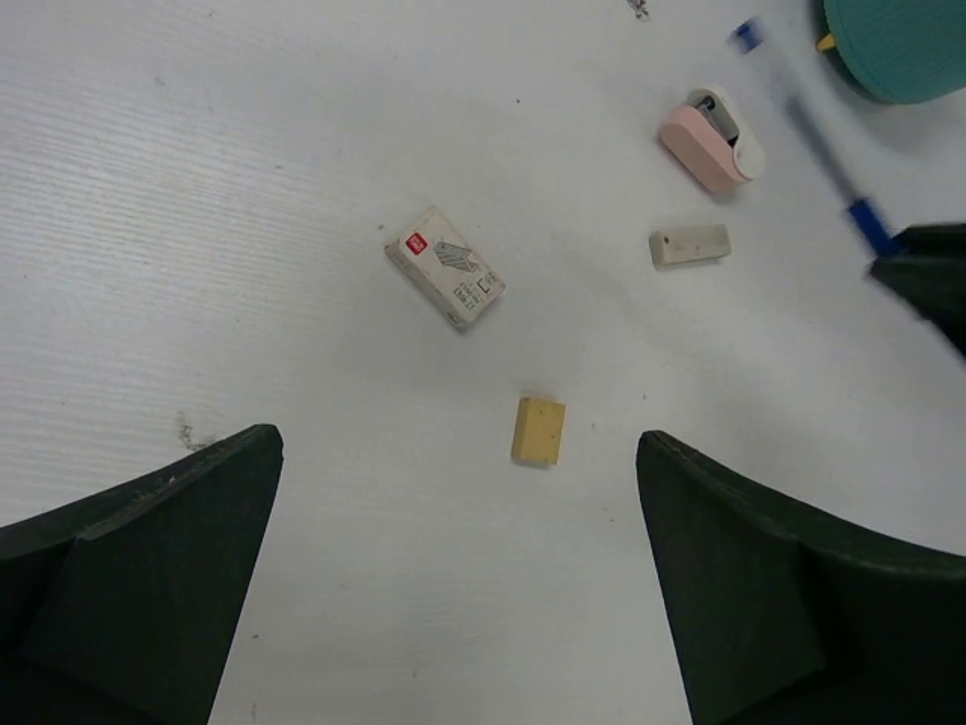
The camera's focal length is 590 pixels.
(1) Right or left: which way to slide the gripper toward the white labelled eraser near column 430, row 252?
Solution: left
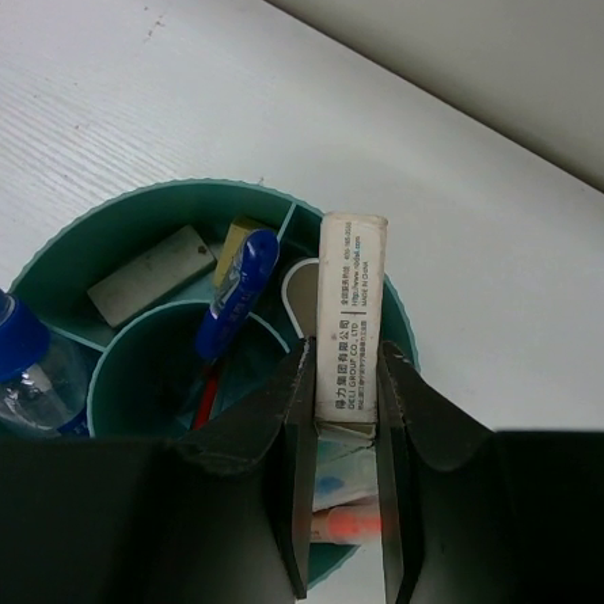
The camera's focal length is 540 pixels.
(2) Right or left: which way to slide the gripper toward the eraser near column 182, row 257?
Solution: left
